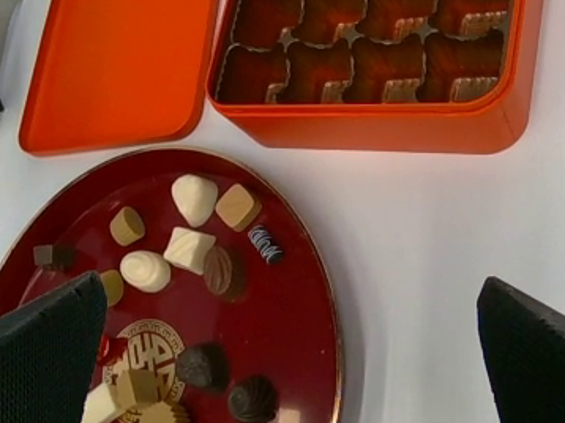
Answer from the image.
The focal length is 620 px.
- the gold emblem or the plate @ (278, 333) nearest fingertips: The plate
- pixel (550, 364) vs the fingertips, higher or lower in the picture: Lower
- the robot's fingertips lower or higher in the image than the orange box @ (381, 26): Lower
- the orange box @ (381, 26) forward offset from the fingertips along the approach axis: 0.25 m
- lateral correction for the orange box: Right
